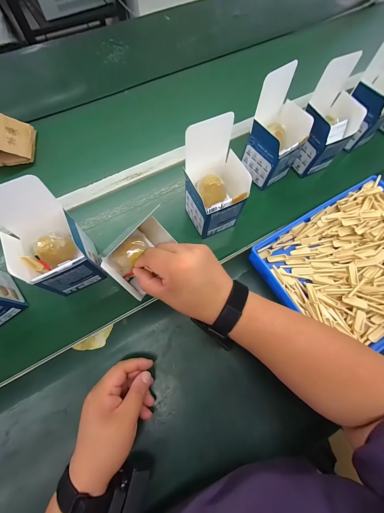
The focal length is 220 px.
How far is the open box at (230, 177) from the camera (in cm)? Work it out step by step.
Endpoints: (196, 123), (226, 229)
Physical size ~ 19.1 cm
Size in the image = sqrt((226 - 196)**2 + (229 - 123)**2) = 110 px
Depth = focal length * physical size / size in the image = 220 * 19.1 / 110 = 38.2 cm
